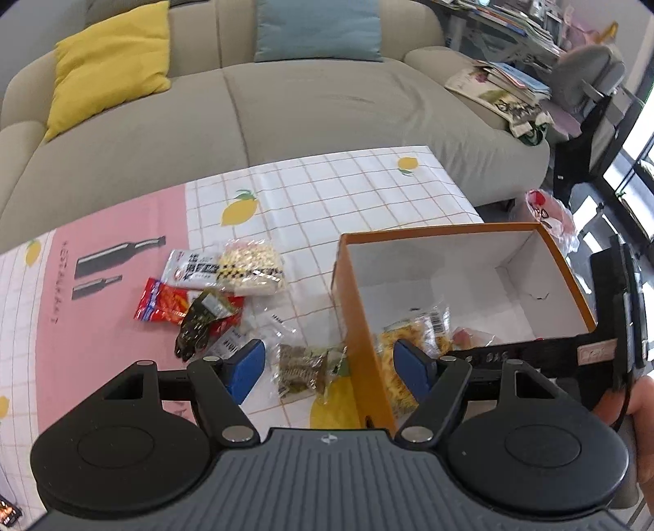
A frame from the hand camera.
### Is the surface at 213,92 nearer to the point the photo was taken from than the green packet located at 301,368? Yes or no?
No

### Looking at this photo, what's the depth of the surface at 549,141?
34.8 in

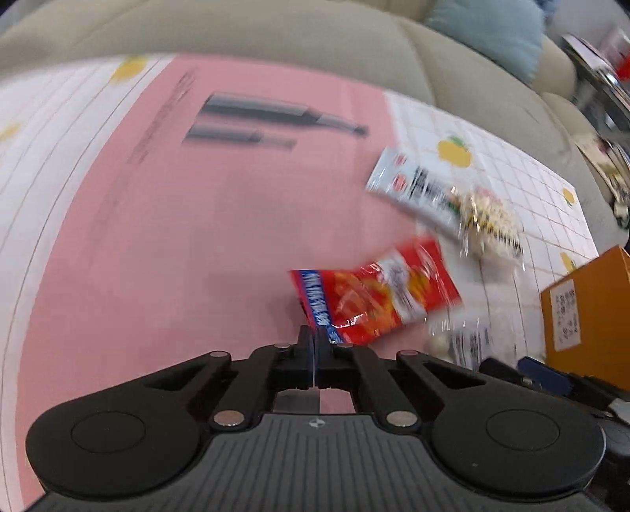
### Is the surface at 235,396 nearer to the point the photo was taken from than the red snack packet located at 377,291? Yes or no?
Yes

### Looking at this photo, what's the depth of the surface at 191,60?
11.3 in

